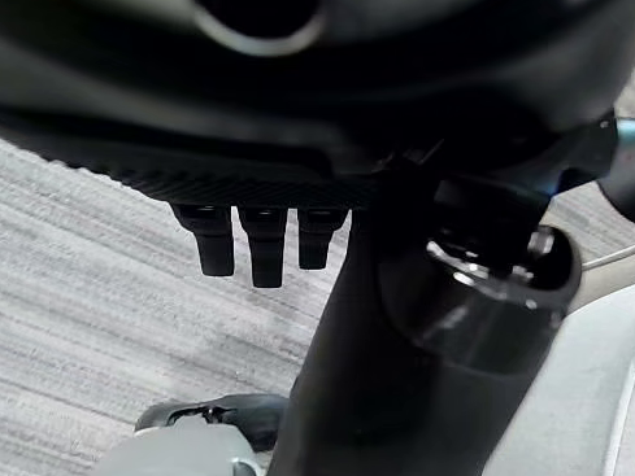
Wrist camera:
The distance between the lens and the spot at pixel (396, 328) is 0.07 m.
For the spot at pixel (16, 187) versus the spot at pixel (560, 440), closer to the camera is the spot at pixel (560, 440).
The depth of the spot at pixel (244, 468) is 0.17 m.
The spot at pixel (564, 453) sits 0.37 m from the camera.
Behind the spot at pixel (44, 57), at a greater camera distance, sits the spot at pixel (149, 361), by 0.43 m.
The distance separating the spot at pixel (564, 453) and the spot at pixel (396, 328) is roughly 0.42 m.
